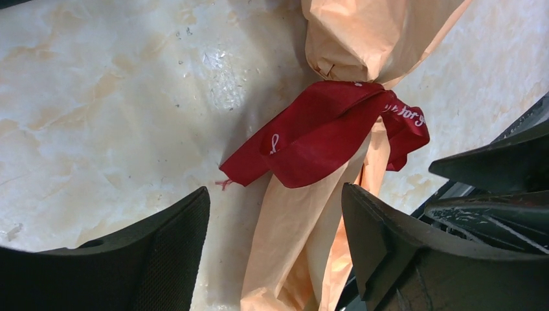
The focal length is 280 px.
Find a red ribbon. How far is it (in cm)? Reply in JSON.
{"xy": [311, 138], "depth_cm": 14.3}
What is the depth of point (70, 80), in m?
0.143
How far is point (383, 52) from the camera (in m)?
0.160
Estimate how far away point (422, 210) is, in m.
0.355
